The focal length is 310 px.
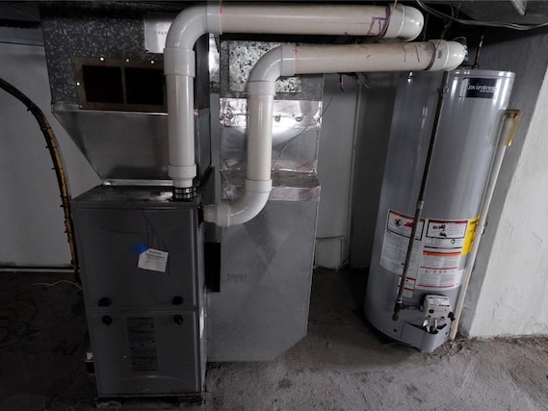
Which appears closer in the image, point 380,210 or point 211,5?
point 211,5

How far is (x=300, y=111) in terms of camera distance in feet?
4.32

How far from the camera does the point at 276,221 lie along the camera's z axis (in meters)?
1.34

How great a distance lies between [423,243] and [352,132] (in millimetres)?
1036

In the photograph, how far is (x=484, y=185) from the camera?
155cm

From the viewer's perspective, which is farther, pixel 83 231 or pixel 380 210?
pixel 380 210

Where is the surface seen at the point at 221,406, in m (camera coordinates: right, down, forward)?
(-0.24, 0.94, 1.44)

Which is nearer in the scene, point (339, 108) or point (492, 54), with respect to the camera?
point (492, 54)

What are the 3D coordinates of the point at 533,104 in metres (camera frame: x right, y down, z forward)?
(1.20, -0.47, 1.46)

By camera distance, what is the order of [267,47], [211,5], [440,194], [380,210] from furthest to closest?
[380,210] > [440,194] > [267,47] > [211,5]

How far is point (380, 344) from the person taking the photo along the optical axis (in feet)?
6.02

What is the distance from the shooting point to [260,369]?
164 centimetres

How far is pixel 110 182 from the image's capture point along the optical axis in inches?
53.8

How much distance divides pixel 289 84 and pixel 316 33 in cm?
23

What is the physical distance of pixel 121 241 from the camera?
117cm

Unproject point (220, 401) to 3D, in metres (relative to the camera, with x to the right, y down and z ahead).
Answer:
(-0.26, 0.93, 1.46)

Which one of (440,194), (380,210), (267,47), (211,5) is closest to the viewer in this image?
(211,5)

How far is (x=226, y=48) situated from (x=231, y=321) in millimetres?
1229

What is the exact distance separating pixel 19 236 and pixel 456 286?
9.73ft

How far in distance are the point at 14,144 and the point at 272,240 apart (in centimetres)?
201

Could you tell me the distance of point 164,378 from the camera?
4.53 ft

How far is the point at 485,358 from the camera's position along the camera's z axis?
1756 millimetres

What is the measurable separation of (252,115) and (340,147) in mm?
1345
